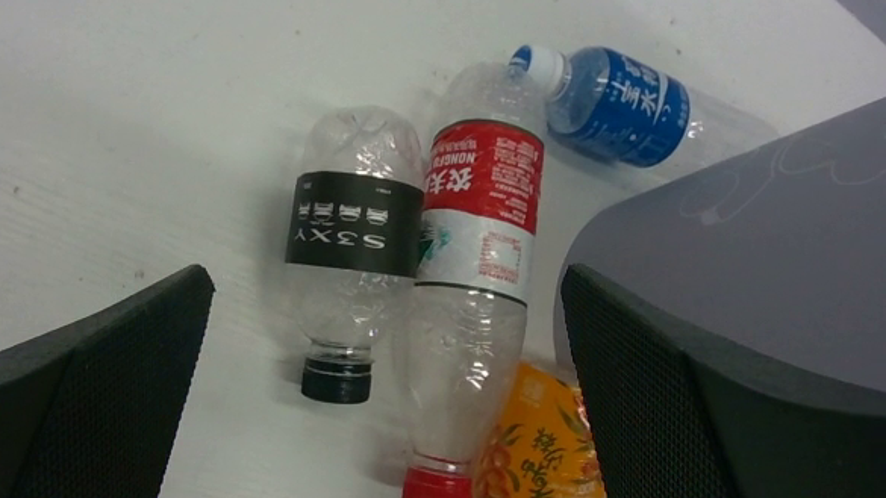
**Pushing the black-labelled bottle seen at (356, 217) over toward the orange bottle seen at (538, 489): right or left, camera view?**
Right

**Suppose the image were accidentally flipped horizontally. Would the black-labelled bottle seen at (356, 217) then show up to the left or right of the blue-capped bottle seen at (615, 109)?**
Right

**Trimming the image from the top edge downward, which of the black-labelled bottle seen at (356, 217) or the orange bottle seen at (538, 489) stays visible longer?**
The orange bottle

